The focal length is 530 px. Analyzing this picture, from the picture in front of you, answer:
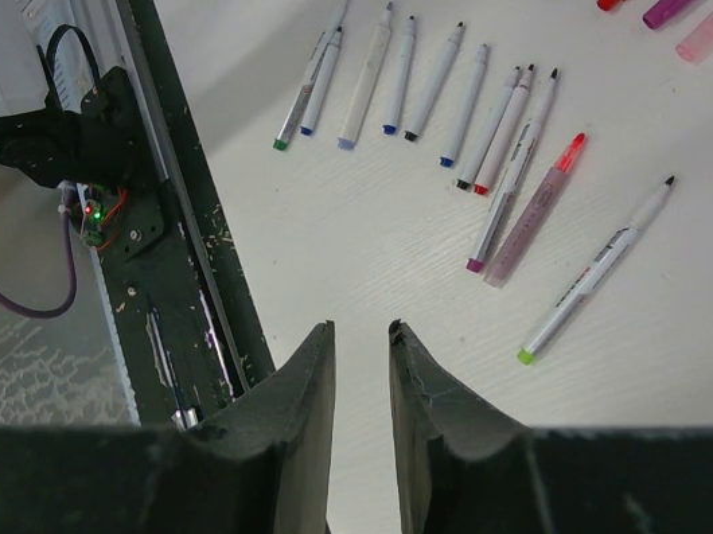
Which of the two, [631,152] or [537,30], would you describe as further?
[537,30]

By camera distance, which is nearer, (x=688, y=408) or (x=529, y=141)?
(x=688, y=408)

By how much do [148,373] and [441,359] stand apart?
283mm

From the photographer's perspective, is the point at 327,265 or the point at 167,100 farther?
the point at 167,100

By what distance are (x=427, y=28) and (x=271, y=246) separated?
0.202 m

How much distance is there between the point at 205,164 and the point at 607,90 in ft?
1.122

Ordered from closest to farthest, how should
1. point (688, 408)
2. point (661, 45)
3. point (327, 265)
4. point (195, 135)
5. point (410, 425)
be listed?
point (410, 425) < point (688, 408) < point (661, 45) < point (327, 265) < point (195, 135)

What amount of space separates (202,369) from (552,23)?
0.373 metres

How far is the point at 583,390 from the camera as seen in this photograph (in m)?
0.300

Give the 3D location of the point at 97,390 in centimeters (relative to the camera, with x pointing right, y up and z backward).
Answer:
(-25.5, -12.2, -51.9)

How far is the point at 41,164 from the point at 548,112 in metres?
0.397

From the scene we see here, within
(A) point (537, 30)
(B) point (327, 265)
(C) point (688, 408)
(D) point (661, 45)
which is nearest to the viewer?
(C) point (688, 408)

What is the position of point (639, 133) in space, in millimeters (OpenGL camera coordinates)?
(162, 76, -296)

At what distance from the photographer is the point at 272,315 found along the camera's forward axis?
0.421m

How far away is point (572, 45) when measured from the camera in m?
0.319

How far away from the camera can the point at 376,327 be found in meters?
0.373

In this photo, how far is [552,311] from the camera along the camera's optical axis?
31.2 cm

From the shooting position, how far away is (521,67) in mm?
334

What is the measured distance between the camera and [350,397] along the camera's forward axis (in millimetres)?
379

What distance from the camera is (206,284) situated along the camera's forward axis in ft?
1.531

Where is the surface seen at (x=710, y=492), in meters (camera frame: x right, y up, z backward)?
(0.022, -0.014, -0.032)

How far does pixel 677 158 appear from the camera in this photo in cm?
28.6

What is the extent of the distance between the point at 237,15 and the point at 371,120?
0.602 ft
